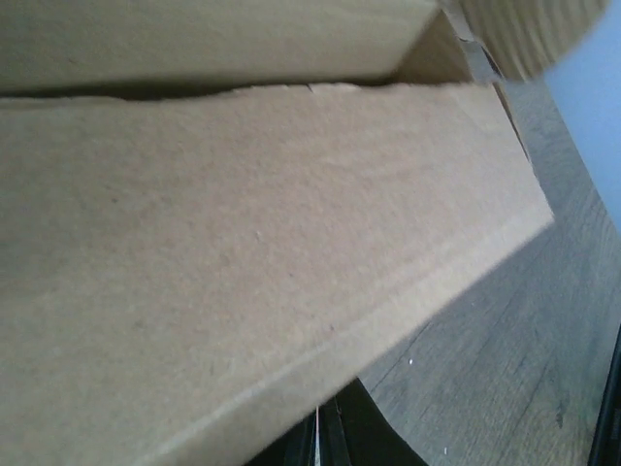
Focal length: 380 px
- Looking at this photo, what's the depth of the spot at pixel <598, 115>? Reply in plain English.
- The range from the camera to the spot at pixel <598, 115> is 47.5 cm.
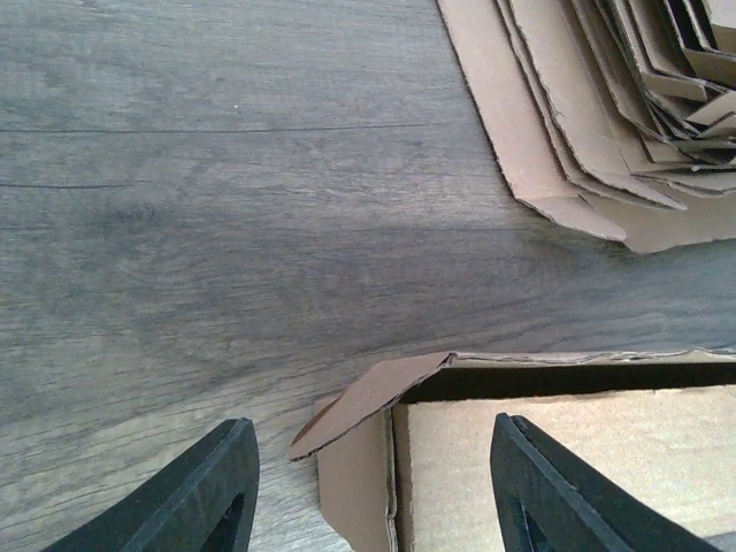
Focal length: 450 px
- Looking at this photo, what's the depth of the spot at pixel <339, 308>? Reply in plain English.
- The range from the camera to the spot at pixel <339, 308> is 23.7 cm.
